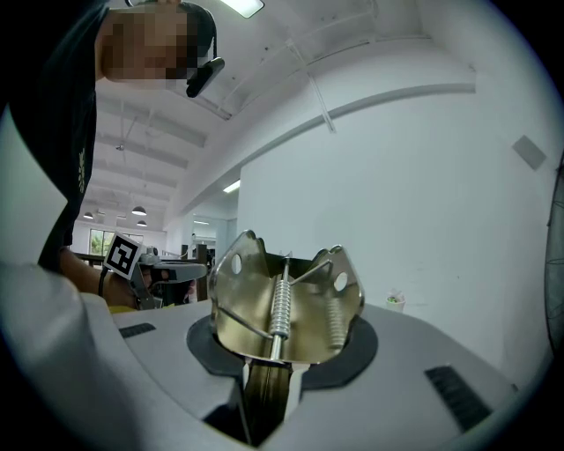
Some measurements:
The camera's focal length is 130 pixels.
[request] Pixel [166, 183]: less than 8.2 metres from camera?
[reply] yes
[request] How much depth separates pixel [270, 102] from pixel [186, 203]? Reply in plain English.
[reply] 1.45 metres, approximately.
[request] Depth-wise, how much farther is pixel [165, 247] than pixel [403, 210]? Reply in plain English.
[reply] Just about 4.45 metres.
[request] Give me the range from the camera to pixel [204, 241]. Reply in plain English.
[reply] Close to 4.48 metres.
[request] Where along the depth axis is pixel [297, 221], counting from the camera? Reply in plain English.
[reply] It's 0.88 metres away.
